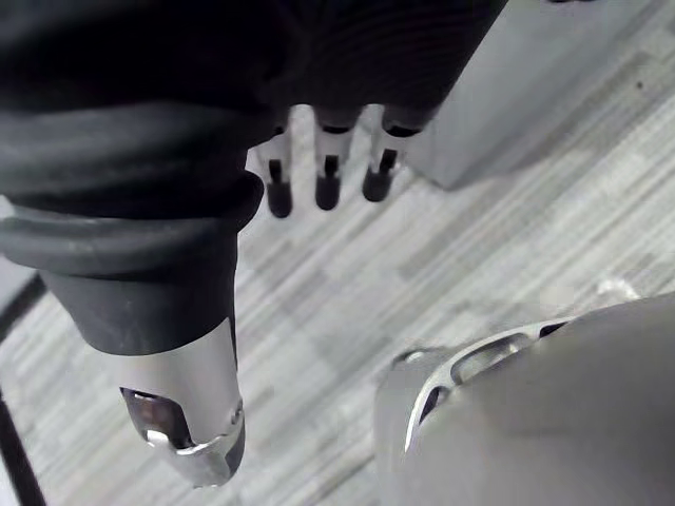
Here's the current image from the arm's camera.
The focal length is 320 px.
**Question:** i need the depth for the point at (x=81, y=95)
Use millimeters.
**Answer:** Estimated at 42 millimeters.

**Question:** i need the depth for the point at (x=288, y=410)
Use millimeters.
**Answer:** Estimated at 560 millimeters.

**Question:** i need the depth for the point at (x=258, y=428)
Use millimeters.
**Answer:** Estimated at 574 millimeters.

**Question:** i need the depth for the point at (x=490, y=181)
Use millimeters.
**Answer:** Estimated at 504 millimeters.

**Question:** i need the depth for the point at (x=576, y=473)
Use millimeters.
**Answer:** Estimated at 99 millimeters.

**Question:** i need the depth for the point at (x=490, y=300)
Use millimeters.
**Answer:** Estimated at 474 millimeters.

